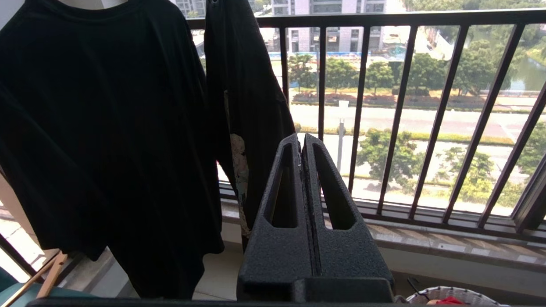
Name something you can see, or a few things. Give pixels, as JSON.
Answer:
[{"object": "black T-shirt", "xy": [100, 125]}]

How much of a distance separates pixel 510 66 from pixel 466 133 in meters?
0.25

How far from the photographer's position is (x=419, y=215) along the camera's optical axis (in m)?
1.19

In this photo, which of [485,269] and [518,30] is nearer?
[518,30]

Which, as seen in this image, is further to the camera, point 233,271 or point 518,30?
point 233,271

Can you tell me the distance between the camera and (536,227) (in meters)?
1.06

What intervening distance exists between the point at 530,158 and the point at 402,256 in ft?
1.98

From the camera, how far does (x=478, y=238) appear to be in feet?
3.66

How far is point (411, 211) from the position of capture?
1.19m

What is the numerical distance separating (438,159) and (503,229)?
0.37 metres

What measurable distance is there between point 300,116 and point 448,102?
52.4 cm

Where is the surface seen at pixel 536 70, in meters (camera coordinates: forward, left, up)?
(0.841, -0.788, 0.248)

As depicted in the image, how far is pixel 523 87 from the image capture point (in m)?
0.88

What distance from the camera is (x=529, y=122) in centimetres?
92.4

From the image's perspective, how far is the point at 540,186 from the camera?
3.287 ft

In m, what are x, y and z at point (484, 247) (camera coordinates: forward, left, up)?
(1.094, -0.830, -0.367)

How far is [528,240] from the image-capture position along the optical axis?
1067mm
